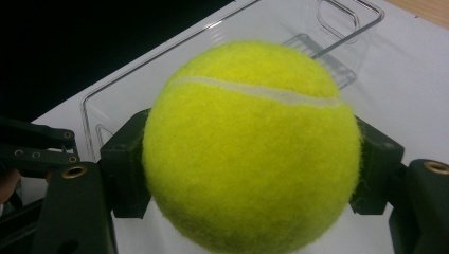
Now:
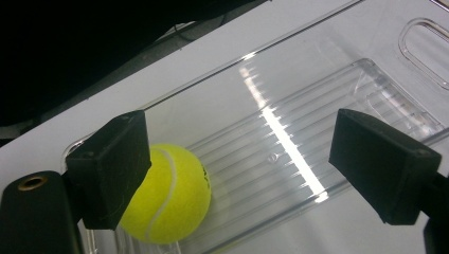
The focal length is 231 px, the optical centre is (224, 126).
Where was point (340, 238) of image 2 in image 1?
hidden
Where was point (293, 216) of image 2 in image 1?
hidden
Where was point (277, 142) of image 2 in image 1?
hidden
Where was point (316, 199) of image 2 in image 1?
hidden
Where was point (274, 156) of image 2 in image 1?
hidden
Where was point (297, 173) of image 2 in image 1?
hidden
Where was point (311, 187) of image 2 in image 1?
hidden
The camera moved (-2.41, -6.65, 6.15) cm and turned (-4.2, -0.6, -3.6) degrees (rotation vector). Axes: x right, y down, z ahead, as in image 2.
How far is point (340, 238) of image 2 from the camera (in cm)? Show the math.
In image 1: hidden, so can't triangulate
Estimated depth ≈ 16.2 cm
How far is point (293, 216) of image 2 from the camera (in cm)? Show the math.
In image 1: hidden, so can't triangulate
Estimated depth ≈ 17.5 cm
